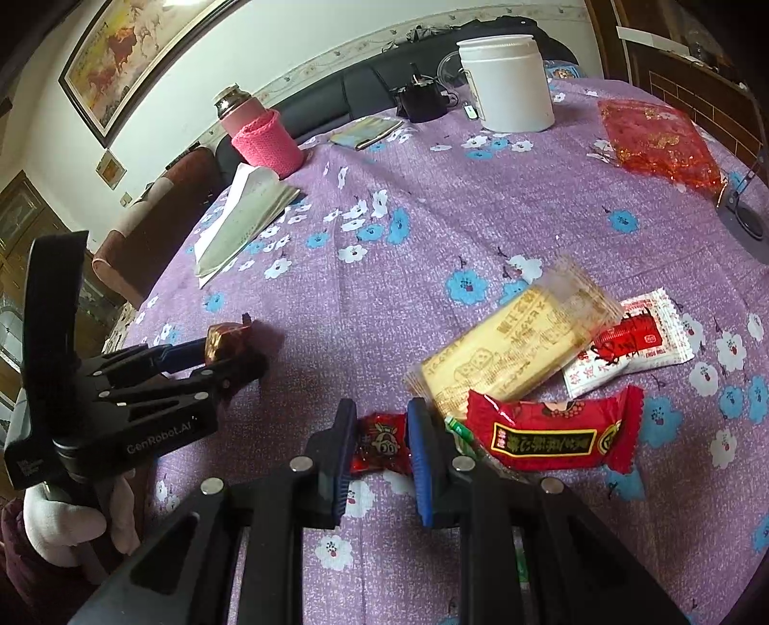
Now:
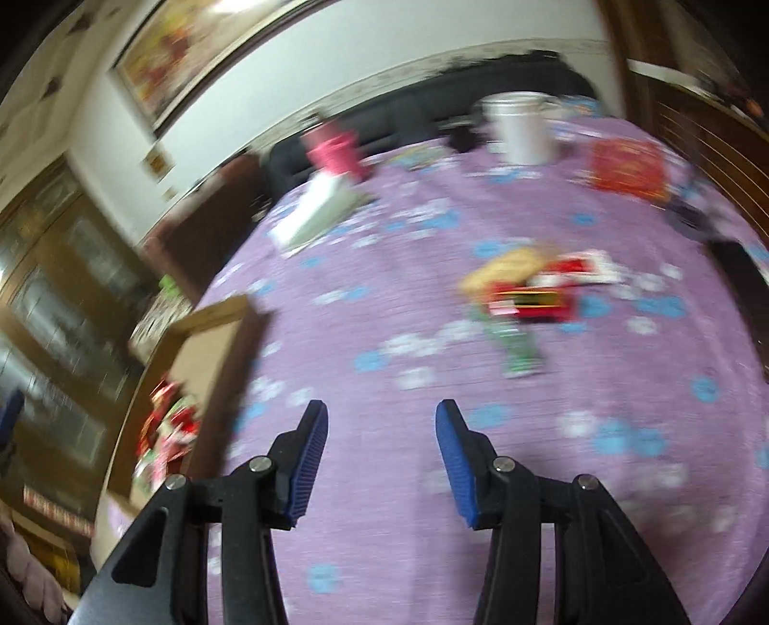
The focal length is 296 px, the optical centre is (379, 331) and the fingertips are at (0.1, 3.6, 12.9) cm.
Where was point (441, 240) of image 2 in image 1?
[381, 265]
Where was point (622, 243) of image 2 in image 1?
[684, 271]
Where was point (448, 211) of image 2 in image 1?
[396, 210]
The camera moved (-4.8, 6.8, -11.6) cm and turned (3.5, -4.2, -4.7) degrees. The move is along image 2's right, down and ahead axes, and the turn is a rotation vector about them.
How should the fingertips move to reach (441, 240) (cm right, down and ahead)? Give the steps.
Match in image 1: (381, 265)
Lens distortion: too large to triangulate
Depth ≈ 30.2 cm
Right of the camera ≈ 6.6 cm
Down from the camera ≈ -9.8 cm
From the fingertips = (right, down, depth) - fingertips = (6.6, -9.8, 30.2) - (0.1, 3.6, 12.9) = (6.5, -13.4, 17.3) cm
If I closed now, would that point be between the fingertips? no
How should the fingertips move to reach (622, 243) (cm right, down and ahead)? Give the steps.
Match in image 1: (684, 271)
Lens distortion: too large to triangulate
Depth ≈ 19.8 cm
Right of the camera ≈ 22.7 cm
Down from the camera ≈ -8.2 cm
From the fingertips = (right, down, depth) - fingertips = (22.7, -8.2, 19.8) - (0.1, 3.6, 12.9) = (22.6, -11.8, 6.9) cm
If I closed now, would that point be between the fingertips? no
